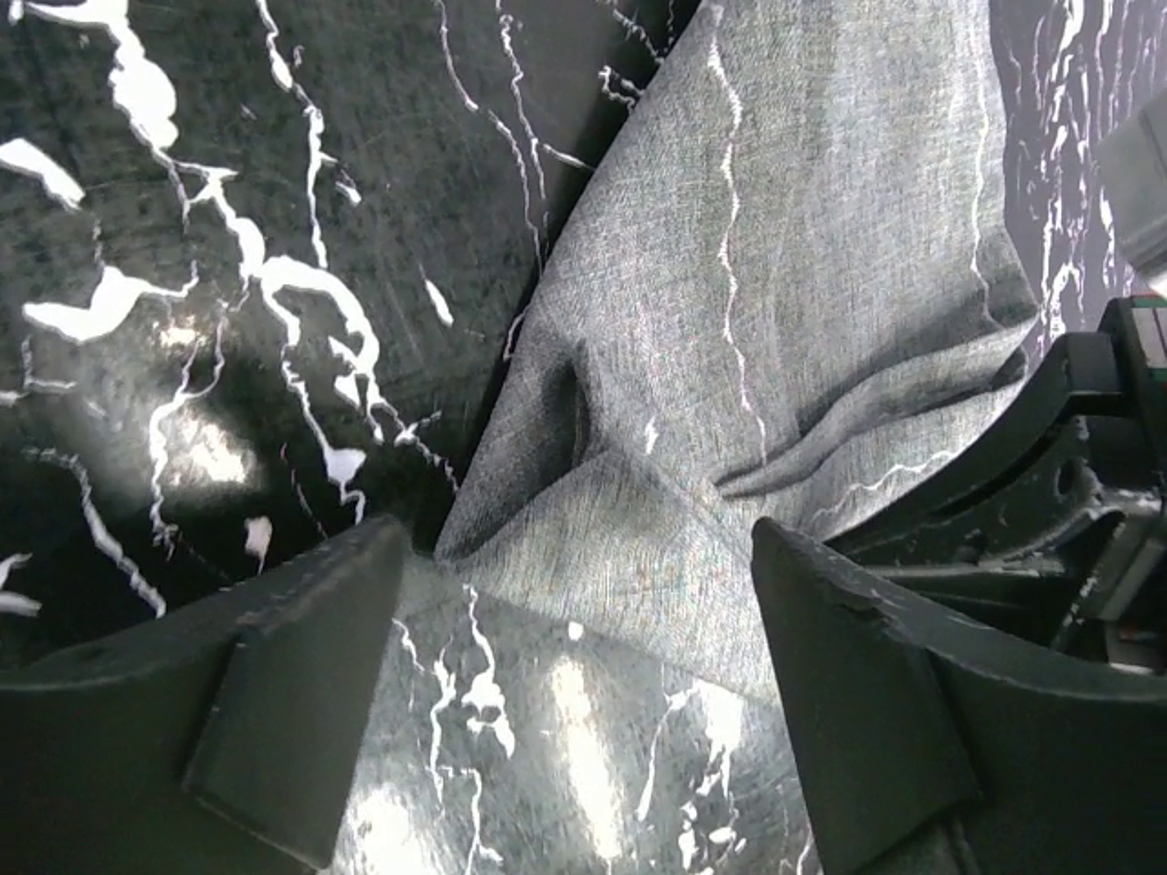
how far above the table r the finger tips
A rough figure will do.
Around 0.03 m.
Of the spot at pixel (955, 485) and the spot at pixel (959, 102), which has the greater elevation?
The spot at pixel (955, 485).
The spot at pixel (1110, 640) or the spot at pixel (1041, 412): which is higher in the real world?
The spot at pixel (1110, 640).
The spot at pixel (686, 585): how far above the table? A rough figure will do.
Around 0.02 m.
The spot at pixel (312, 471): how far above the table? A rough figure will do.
Around 0.00 m.
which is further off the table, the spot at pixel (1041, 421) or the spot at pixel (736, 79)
The spot at pixel (1041, 421).
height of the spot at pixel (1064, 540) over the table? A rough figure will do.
Around 0.10 m.
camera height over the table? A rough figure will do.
Around 0.14 m.
